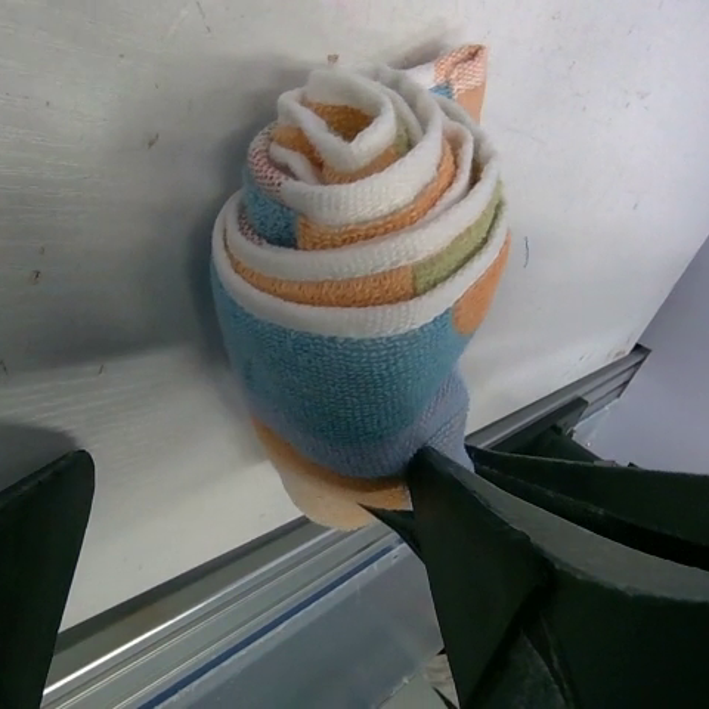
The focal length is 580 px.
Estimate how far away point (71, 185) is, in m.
0.109
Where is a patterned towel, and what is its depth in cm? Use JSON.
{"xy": [361, 235], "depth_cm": 10.4}
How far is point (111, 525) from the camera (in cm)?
17.7
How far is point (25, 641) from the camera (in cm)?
10.6
